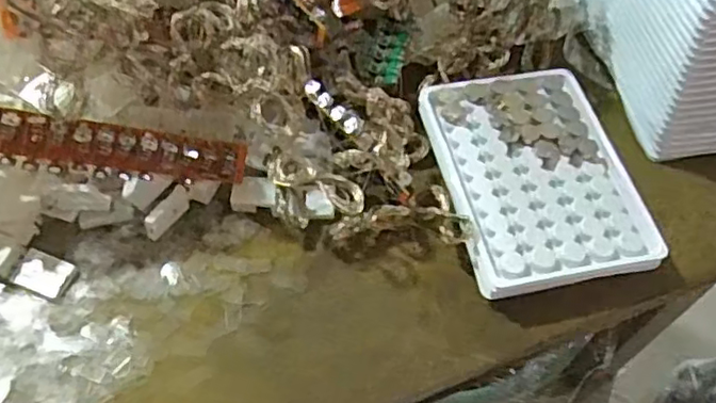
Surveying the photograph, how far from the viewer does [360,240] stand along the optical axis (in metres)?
0.35

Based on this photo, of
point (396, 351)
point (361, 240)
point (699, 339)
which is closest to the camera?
point (396, 351)

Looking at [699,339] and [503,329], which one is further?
[699,339]

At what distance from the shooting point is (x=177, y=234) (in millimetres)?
346

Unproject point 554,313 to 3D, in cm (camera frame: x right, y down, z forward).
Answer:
(9.7, 5.6, 32.7)

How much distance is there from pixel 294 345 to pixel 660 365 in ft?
3.12

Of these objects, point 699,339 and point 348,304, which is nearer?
point 348,304

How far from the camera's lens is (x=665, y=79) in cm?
36.2

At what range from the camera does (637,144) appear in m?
0.40

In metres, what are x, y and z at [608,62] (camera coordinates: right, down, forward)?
(0.160, -0.089, 0.422)

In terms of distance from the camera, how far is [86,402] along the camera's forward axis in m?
0.30

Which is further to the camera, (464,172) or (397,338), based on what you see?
(464,172)

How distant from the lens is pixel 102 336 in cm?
31.3

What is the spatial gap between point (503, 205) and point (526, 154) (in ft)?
0.12

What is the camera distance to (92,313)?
319 mm

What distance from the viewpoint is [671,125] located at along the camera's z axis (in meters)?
0.37

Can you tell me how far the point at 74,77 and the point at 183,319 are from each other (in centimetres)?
12.4

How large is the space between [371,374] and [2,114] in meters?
0.20

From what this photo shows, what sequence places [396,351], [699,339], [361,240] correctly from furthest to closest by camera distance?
[699,339], [361,240], [396,351]

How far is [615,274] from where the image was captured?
33.0 cm

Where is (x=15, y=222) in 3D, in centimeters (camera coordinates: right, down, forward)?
(-17.1, 1.0, 32.9)

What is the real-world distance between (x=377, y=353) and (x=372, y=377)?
12mm

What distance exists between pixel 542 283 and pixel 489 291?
26 millimetres
